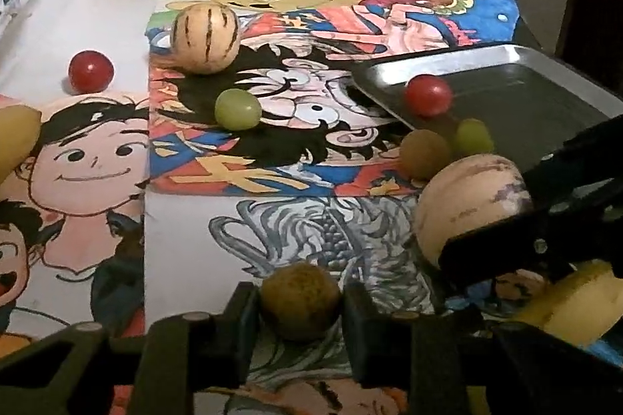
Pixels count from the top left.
Query: For a person standing opposite the camera and facing it, which side of the yellow fruit seen at (581,304) is the small brown round fruit seen at (301,292) on from their point of view, left or right?
Result: Right
Query: Is it wrong to say the small brown round fruit seen at (301,292) isn't to the left of the yellow fruit seen at (581,304)?
Result: Yes
